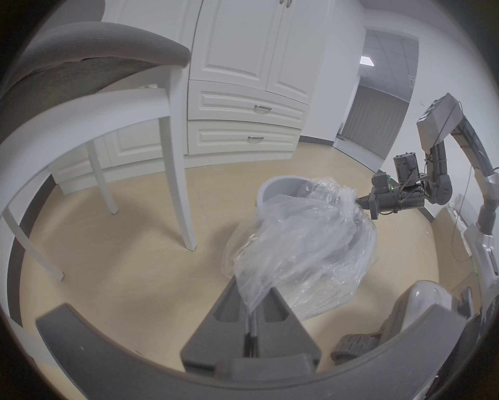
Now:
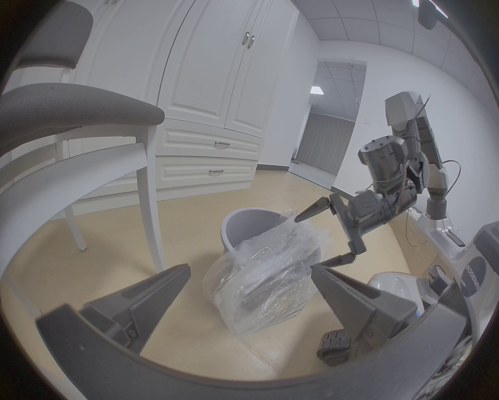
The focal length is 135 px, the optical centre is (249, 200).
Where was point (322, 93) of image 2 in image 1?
[372, 64]
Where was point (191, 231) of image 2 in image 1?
[225, 199]
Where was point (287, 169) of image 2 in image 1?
[331, 144]
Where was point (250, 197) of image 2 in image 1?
[290, 169]
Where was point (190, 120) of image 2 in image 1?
[227, 81]
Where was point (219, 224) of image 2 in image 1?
[255, 194]
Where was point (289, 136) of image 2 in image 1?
[336, 108]
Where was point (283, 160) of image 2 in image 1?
[328, 134]
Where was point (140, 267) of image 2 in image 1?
[168, 231]
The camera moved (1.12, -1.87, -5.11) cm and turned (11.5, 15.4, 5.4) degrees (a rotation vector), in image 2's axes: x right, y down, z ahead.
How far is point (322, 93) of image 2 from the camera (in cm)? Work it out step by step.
In image 1: (372, 64)
Lens distortion: too large to triangulate
Estimated depth: about 364.9 cm
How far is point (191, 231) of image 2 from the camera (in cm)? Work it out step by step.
In image 1: (225, 199)
Lens distortion: small
With the camera's turn undone = (225, 199) rotated by (-11.5, -15.4, -5.4) degrees = (185, 232)
Shift in x = 185 - 191 = -6 px, too small to triangulate
Estimated depth: about 55.7 cm
